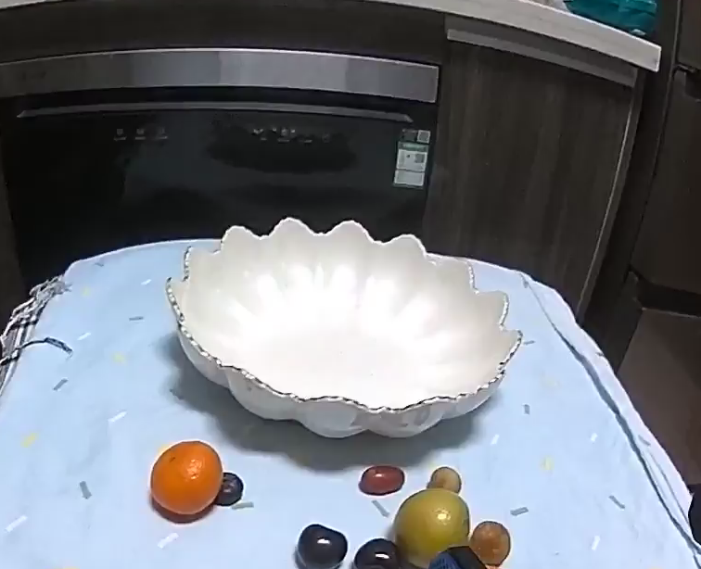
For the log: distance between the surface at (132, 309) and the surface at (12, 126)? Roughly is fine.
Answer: 36 centimetres.
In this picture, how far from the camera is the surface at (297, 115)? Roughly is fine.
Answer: 72 centimetres.
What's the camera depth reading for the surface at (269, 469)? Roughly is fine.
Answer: 36 centimetres.
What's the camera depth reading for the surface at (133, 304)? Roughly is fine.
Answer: 52 centimetres.
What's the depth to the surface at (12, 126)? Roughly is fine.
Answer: 64 centimetres.
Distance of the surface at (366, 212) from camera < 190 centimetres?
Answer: Yes.
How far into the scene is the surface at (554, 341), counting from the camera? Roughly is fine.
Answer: 57 centimetres.
